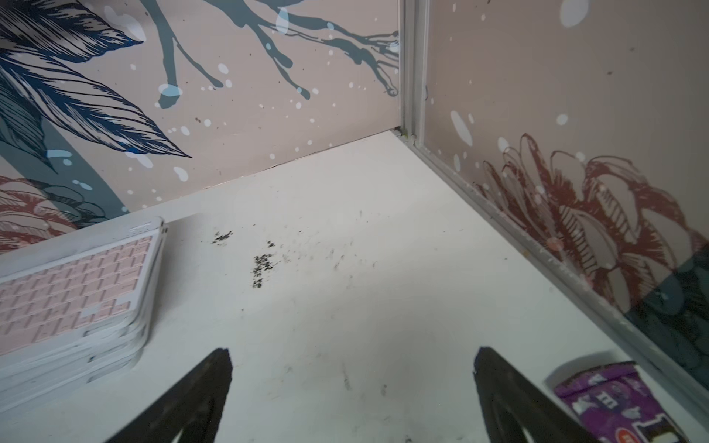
> Operator question: is the purple candy packet @ (622,402) to the gripper's left in this view? Reply YES or NO.
NO.
> Which vertical way does the arm shift, in its camera's picture, to aim straight at the purple candy packet @ (622,402)?
Down.
> Going 0.08 m along the direction the fingers point: short of the purple candy packet @ (622,402) still? Reply YES or NO.
NO.
